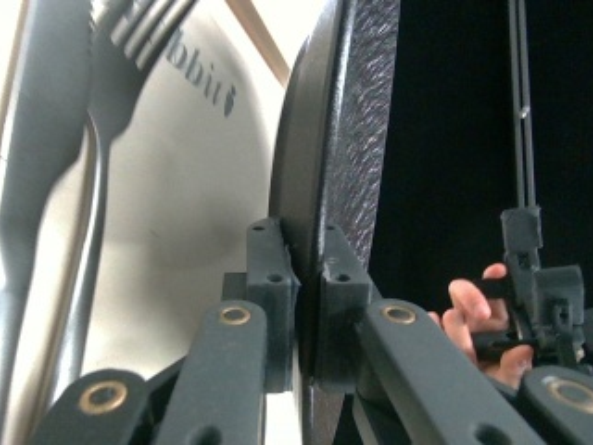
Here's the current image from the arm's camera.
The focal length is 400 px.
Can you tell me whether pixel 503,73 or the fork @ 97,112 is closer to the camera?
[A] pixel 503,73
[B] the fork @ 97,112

[B]

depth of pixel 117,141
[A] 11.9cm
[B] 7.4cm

[A]

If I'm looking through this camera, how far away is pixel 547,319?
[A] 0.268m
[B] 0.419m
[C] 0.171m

[A]

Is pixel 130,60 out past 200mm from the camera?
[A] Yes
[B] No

[B]

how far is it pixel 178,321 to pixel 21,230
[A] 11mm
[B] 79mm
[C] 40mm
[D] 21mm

[B]

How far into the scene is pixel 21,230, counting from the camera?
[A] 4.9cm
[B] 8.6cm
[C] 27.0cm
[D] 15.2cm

[B]

